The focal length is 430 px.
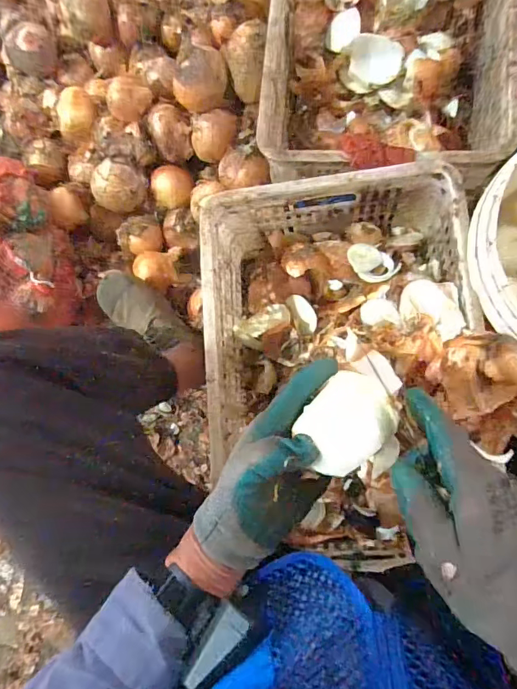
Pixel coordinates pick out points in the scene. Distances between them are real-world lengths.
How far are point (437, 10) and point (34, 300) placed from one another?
0.85 metres

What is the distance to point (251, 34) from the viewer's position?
70.0 centimetres

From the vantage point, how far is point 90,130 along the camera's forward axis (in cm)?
85.6

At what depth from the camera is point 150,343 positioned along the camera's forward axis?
77.8 cm

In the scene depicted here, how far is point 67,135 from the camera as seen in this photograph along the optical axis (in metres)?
0.85

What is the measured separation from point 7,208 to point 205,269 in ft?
1.26

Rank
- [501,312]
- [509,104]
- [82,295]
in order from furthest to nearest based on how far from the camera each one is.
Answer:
1. [82,295]
2. [509,104]
3. [501,312]

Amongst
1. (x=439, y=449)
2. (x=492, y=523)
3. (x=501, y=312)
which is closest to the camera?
(x=492, y=523)

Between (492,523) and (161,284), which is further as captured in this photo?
(161,284)

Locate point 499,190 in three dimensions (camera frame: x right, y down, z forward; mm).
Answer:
(266, -170, 477)

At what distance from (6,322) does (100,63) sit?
22.44 inches

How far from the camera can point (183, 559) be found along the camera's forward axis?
36.9 cm

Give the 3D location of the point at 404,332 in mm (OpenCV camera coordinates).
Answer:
(189, -15, 560)

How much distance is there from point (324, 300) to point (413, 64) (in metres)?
0.39

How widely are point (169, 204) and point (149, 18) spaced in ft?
1.18

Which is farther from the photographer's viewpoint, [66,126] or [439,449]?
[66,126]

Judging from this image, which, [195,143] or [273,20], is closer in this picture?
[273,20]

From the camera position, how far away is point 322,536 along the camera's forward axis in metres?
0.64

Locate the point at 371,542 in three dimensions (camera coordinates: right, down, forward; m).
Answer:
(0.154, 0.269, 0.589)

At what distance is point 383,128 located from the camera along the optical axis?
76.0 centimetres

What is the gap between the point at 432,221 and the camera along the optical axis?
2.162 feet

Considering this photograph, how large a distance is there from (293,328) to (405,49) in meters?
0.49

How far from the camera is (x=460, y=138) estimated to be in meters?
0.78
